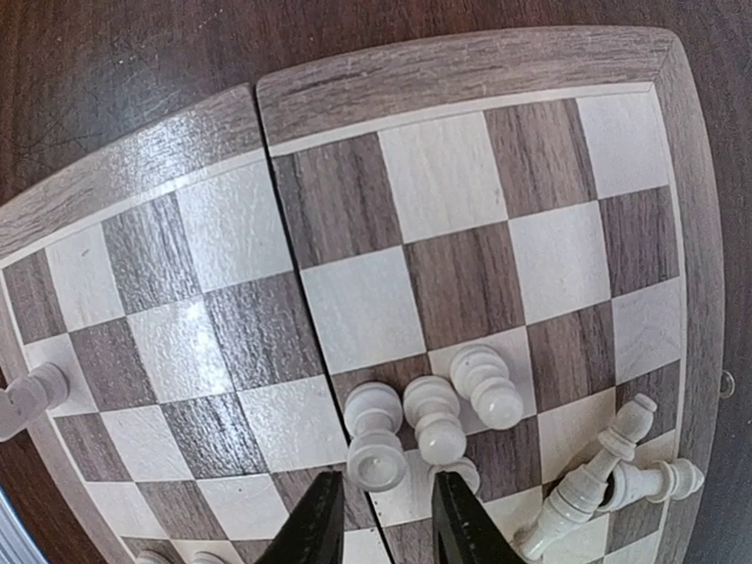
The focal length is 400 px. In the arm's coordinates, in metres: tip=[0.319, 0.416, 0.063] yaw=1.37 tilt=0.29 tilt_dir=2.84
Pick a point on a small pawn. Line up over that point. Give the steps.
Small pawn: pixel (474, 364)
Where the gripper would land: (385, 447)
Offset right in the image ≈ 0.023 m
Offset up in the image ≈ 0.030 m
Image right, in the arm's axes = (cos(yaw), sin(yaw)) = (cos(1.37), sin(1.37)) = (0.199, 0.980)
Image up, in the arm's axes = (-sin(yaw), cos(yaw)) = (-0.980, 0.199)
Move = offset right * image right + offset up * image up = 0.023 * (0.199, 0.980) + 0.030 * (-0.980, 0.199) = (-0.025, 0.029) m
Target = tip + move = (0.319, 0.416) + (-0.025, 0.029) = (0.294, 0.445) m
Length of the move = sqrt((-0.025)^2 + 0.029^2) = 0.038 m
Lined up to begin with (within 0.02 m)? 0.038 >= 0.02, so no
